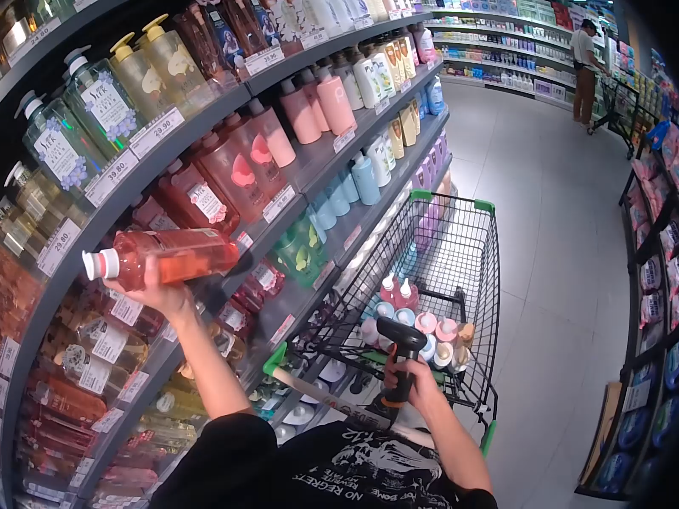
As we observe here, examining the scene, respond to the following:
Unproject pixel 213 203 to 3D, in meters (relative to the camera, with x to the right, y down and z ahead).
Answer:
(-0.277, -0.115, 0.522)

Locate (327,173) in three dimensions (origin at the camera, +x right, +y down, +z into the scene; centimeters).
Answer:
(-2.8, -21.1, 66.1)

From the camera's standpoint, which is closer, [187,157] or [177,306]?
[177,306]

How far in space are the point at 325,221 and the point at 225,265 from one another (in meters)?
0.56

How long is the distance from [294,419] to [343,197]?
3.181 ft

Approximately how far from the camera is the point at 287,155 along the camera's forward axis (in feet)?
2.28

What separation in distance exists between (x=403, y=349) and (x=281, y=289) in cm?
54.8

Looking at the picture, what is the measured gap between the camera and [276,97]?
0.64m

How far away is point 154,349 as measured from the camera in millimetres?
433

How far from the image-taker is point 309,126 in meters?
0.73

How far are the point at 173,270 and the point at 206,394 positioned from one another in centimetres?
19.4

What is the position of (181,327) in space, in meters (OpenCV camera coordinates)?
(-0.213, 0.099, 0.297)

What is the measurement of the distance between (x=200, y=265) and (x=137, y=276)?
133 mm

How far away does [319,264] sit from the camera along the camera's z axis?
0.90m

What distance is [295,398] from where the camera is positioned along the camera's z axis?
0.95m

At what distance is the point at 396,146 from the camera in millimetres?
1040

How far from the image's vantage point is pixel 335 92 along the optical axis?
0.62 metres

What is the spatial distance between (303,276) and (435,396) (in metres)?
0.52

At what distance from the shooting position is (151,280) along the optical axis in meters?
0.24
